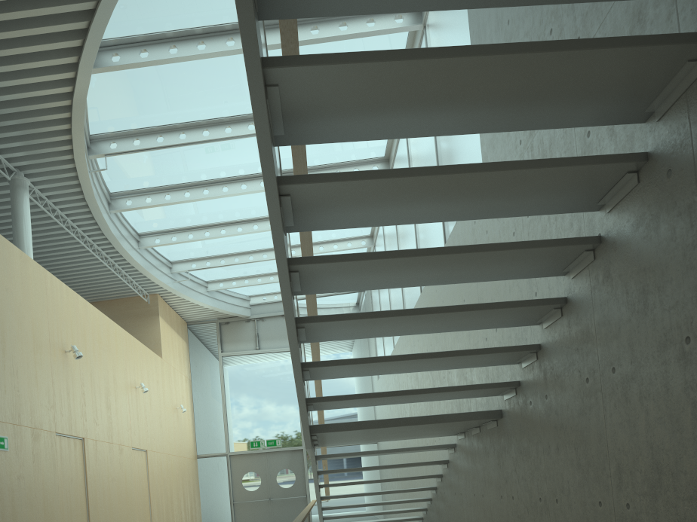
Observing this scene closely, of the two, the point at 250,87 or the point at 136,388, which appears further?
the point at 136,388

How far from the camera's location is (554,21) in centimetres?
394

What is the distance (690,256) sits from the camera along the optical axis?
2.49m

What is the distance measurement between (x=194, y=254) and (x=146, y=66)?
6.54 m

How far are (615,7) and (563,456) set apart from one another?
221cm

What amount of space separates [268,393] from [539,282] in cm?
1327

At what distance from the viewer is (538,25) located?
4194 mm

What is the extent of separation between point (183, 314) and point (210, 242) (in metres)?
3.64

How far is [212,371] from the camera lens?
1670cm

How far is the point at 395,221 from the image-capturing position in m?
3.20

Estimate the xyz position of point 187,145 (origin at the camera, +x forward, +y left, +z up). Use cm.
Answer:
(922, 211, 144)

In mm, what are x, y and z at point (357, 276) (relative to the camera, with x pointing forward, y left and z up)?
(3401, -44, -84)

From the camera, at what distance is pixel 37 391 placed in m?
7.41

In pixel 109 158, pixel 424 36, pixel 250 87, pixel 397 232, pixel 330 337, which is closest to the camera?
pixel 250 87

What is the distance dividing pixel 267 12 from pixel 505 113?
96cm

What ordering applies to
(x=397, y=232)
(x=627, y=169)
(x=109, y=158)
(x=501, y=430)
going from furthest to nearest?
(x=397, y=232), (x=109, y=158), (x=501, y=430), (x=627, y=169)

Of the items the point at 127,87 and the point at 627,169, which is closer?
the point at 627,169

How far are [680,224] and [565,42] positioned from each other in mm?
793

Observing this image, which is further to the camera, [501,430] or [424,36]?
[424,36]

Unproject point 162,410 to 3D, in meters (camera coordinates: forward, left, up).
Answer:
(13.10, 3.89, -3.02)

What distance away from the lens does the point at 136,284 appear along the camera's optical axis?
13405 millimetres

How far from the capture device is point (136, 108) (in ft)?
28.6

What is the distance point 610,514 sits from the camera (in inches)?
119
